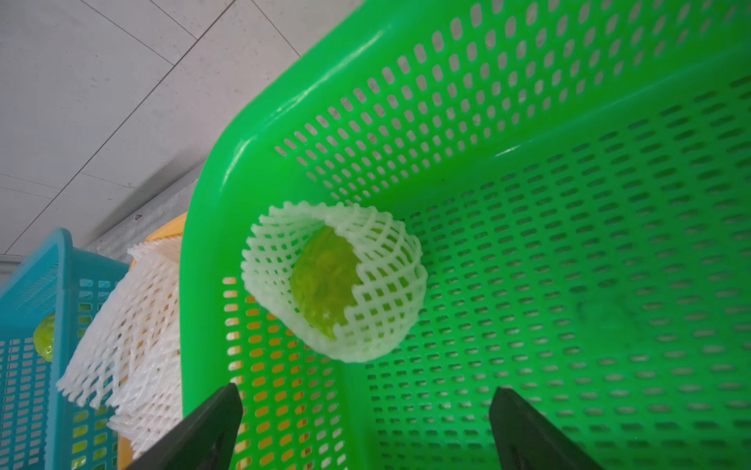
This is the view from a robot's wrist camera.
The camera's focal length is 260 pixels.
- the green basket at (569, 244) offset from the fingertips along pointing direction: 7 centimeters
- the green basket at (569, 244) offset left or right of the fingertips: 11 centimeters right
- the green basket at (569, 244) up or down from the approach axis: up
